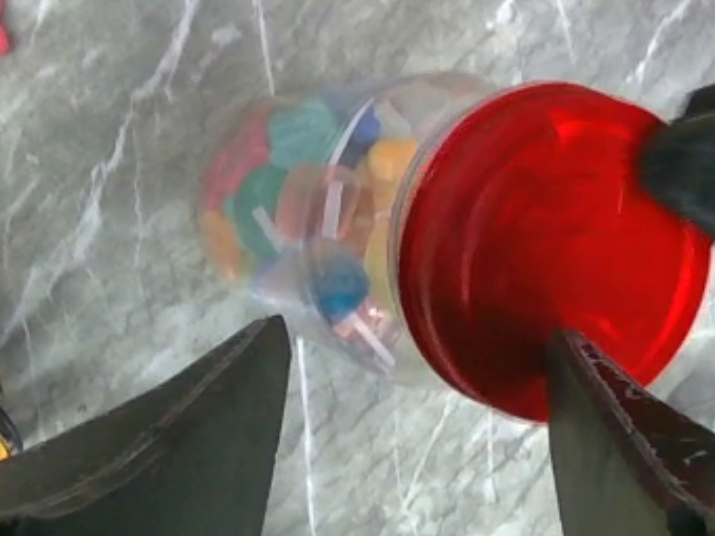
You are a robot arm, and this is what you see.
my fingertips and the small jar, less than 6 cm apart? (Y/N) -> Y
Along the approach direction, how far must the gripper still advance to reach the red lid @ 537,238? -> Roughly 1.3 cm.
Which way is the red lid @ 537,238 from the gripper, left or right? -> Right.
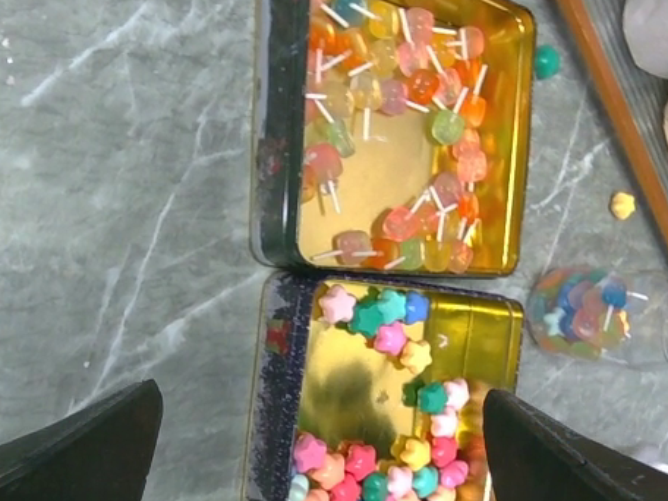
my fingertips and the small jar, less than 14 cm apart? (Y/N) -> N
